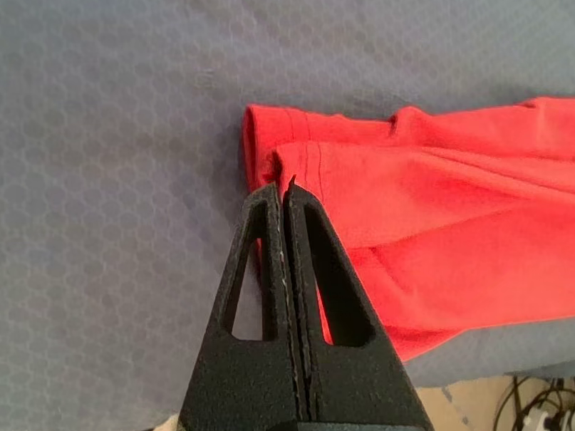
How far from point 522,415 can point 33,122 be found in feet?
4.158

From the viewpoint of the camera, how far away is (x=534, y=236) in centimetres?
29.1

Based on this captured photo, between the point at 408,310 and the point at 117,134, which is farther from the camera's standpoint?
the point at 408,310

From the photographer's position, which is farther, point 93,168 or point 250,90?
point 250,90

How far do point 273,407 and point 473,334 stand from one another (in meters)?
0.262

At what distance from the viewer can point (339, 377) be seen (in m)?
0.078

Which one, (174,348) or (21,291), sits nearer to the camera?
(21,291)

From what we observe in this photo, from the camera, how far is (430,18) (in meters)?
0.269

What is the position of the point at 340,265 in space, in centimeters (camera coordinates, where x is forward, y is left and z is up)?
(10.1, -1.1, -1.1)

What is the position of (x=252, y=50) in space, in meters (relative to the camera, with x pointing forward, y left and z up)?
(0.207, 0.016, 0.074)

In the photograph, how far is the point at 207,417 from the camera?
0.070 metres

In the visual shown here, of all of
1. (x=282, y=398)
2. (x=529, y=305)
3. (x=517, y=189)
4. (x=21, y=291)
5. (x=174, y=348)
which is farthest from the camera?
(x=529, y=305)

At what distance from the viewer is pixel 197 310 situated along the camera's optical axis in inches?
7.80

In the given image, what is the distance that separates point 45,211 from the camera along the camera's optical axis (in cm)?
16.1

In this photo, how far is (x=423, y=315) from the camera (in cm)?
22.8

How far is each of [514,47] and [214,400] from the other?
313 millimetres

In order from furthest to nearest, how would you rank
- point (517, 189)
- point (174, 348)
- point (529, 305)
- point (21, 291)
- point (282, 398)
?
1. point (529, 305)
2. point (517, 189)
3. point (174, 348)
4. point (21, 291)
5. point (282, 398)

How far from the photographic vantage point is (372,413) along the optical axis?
0.074 m

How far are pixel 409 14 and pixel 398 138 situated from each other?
0.290ft

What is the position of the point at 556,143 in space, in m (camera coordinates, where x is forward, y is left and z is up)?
(0.295, -0.161, 0.043)

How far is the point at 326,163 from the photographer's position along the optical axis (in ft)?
0.583

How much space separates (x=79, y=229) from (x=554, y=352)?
35.7 centimetres

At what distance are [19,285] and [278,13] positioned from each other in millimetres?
161
